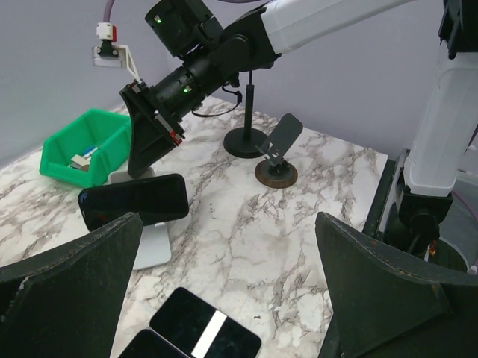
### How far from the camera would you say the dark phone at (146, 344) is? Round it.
37 cm

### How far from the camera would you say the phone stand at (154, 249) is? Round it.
48 cm

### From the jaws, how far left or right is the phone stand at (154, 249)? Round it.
left: 13 cm

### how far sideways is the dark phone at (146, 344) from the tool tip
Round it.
left: 12 cm

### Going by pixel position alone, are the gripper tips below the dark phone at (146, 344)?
no

